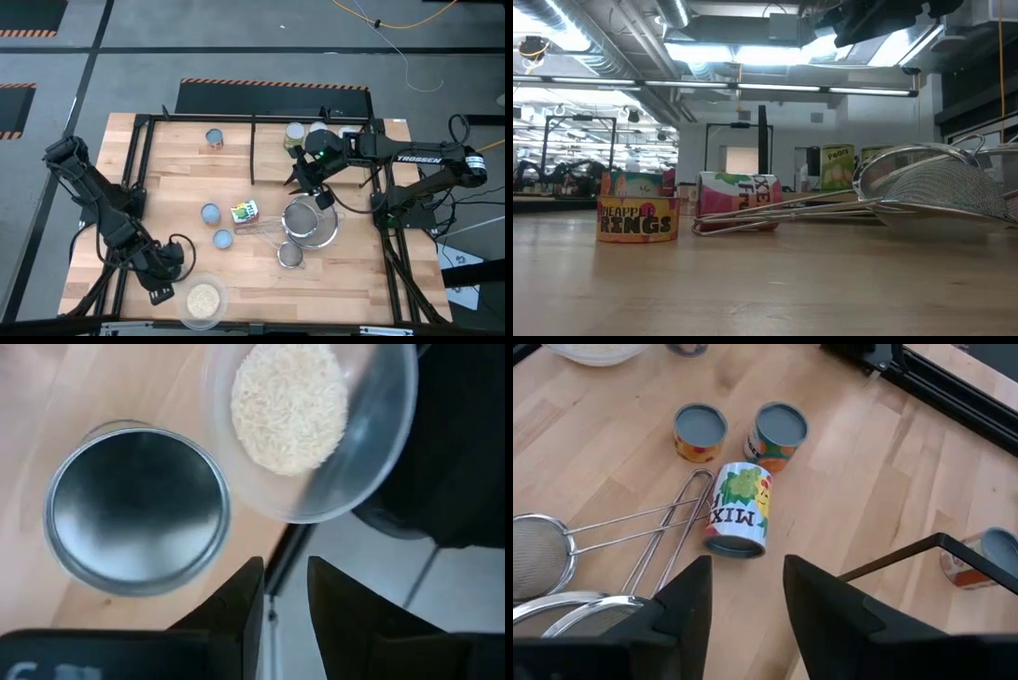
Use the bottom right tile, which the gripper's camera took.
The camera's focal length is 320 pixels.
Question: What is the real-world size of the green-red-white labelled can located at [740, 508] at its longest?
Answer: 10.3 cm

Question: how wide the green-red-white labelled can located at [740, 508] is?
Answer: 5.9 cm

